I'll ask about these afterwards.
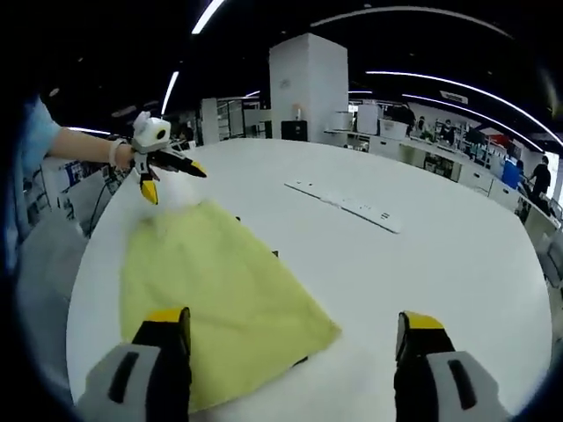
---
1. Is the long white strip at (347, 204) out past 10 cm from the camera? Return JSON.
{"estimate": true}
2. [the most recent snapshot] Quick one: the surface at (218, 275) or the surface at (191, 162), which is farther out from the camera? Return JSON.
{"estimate": "surface at (191, 162)"}
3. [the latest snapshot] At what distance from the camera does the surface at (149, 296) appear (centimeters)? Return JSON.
{"estimate_cm": 17}
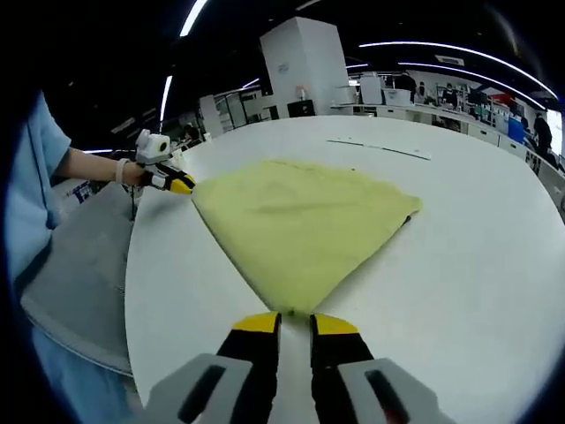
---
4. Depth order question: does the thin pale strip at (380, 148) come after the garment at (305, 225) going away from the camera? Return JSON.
{"estimate": true}
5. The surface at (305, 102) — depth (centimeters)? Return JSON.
{"estimate_cm": 230}
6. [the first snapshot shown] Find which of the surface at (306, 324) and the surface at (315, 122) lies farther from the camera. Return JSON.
{"estimate": "surface at (315, 122)"}
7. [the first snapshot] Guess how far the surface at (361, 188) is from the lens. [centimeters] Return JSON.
{"estimate_cm": 43}
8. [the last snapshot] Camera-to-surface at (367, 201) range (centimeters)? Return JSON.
{"estimate_cm": 21}
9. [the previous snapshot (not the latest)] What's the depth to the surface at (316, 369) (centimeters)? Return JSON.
{"estimate_cm": 12}
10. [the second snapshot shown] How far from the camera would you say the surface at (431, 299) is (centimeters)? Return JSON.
{"estimate_cm": 11}
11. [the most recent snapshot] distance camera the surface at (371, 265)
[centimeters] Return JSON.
{"estimate_cm": 15}
